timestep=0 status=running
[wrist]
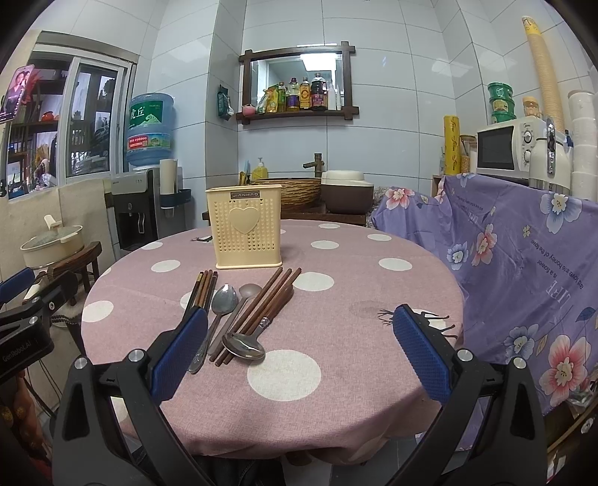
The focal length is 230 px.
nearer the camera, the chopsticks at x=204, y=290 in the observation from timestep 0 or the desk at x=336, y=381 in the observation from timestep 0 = the desk
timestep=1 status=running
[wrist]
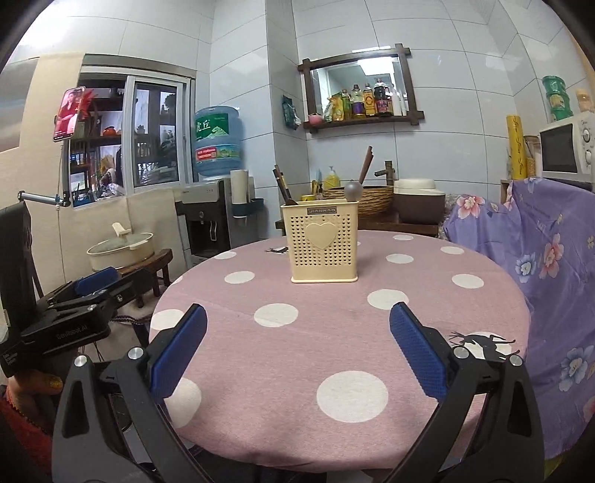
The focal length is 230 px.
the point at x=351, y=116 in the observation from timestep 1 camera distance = 122.0 cm
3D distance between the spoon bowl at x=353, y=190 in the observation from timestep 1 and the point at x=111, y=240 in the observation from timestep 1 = 83.9 cm
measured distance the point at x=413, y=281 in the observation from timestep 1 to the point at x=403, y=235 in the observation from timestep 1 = 35.3 cm
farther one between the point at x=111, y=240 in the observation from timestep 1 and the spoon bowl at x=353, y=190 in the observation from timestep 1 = the point at x=111, y=240 in the observation from timestep 1
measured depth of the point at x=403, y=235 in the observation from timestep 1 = 71.5 cm
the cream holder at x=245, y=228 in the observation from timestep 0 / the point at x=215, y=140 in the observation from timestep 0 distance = 98.1 cm
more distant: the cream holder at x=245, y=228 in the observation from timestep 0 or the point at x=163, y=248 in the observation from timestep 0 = the point at x=163, y=248 in the observation from timestep 0
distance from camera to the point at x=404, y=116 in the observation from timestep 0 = 118.5 cm
